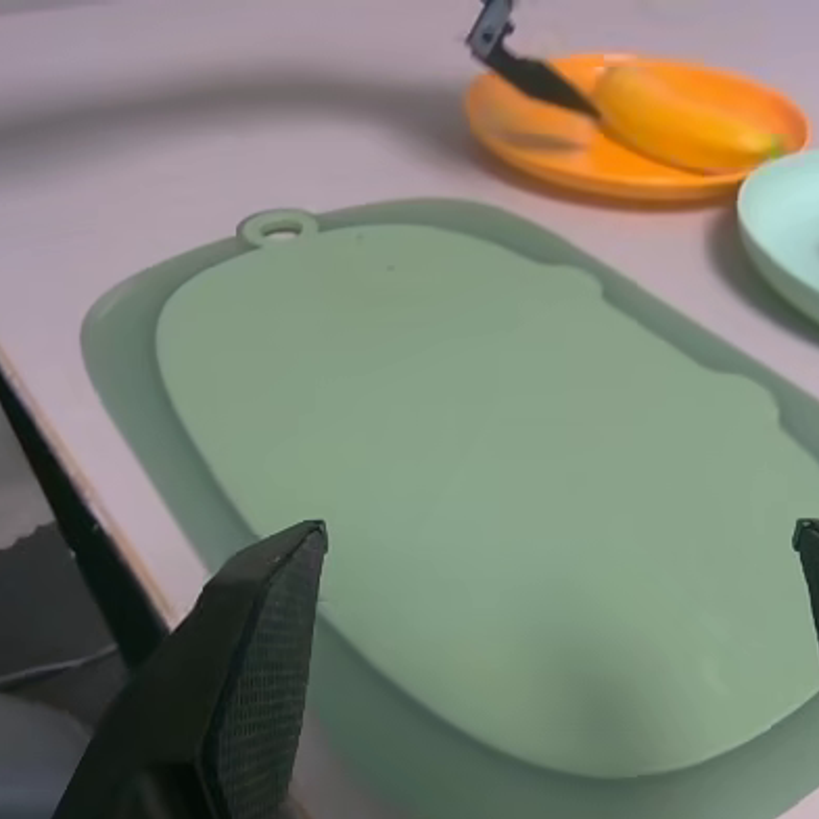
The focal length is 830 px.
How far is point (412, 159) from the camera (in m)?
0.448
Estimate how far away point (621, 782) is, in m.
0.196
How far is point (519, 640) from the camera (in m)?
0.225
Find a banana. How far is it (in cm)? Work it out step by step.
Position in the image: (677, 130)
Edge pixels: (666, 164), (698, 100)
Size in the image = sqrt((698 - 666)^2 + (164 - 100)^2) = 72 px
Actual size ≈ 3.8 cm
Depth = focal length * actual size / size in the image = 830 * 3.8 / 72 = 43.8 cm
